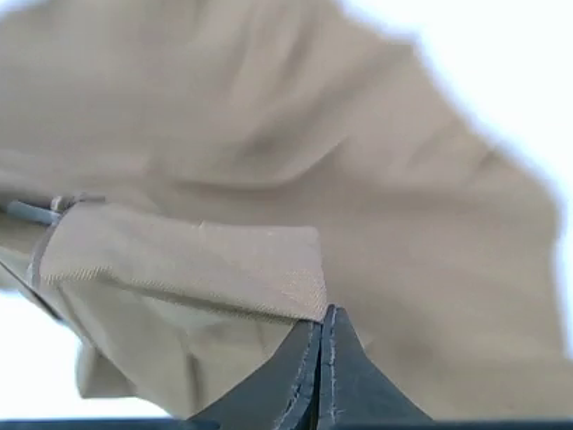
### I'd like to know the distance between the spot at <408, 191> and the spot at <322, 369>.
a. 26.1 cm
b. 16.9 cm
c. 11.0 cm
a

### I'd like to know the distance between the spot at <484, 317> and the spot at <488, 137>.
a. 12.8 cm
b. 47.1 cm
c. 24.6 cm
a

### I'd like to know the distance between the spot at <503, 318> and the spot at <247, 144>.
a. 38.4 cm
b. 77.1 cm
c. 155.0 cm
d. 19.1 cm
d

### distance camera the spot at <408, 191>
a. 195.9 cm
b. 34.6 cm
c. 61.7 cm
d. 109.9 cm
b

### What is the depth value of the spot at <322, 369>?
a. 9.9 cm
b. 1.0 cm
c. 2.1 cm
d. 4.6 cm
a

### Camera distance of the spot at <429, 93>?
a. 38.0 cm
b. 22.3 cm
a

